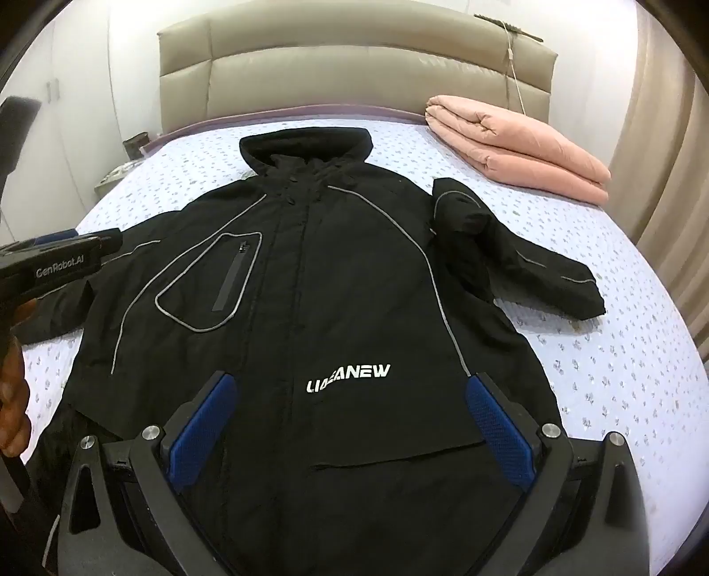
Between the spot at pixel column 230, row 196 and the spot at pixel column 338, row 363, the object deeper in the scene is the spot at pixel column 230, row 196.
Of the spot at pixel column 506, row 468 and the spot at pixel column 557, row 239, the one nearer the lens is the spot at pixel column 506, row 468.
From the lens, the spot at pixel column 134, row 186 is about 56 cm away.
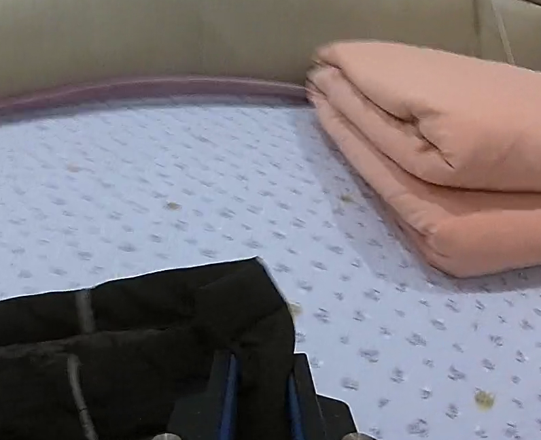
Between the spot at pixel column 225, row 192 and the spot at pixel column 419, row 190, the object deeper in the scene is the spot at pixel column 225, row 192.
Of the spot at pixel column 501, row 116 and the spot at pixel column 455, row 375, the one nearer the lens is the spot at pixel column 455, row 375.
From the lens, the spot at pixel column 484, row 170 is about 43 cm away.
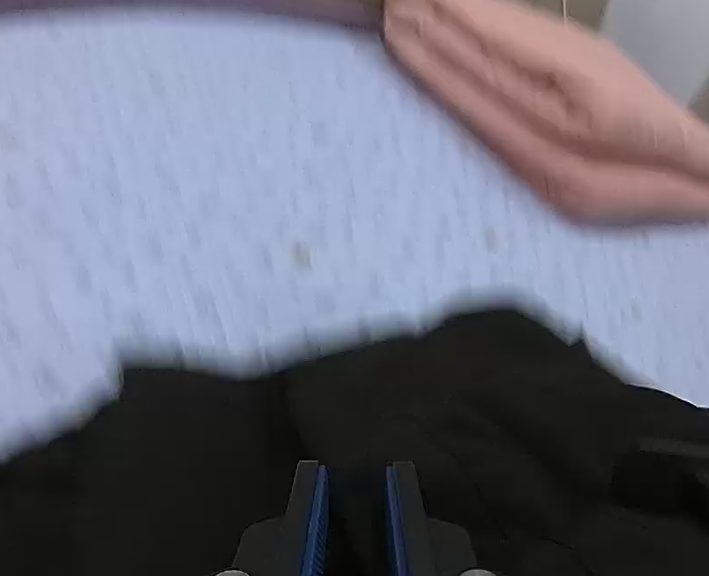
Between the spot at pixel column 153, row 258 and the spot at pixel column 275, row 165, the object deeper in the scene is the spot at pixel column 275, row 165.
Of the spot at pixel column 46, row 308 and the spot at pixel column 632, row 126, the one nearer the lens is the spot at pixel column 46, row 308.
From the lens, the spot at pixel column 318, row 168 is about 55 cm away.
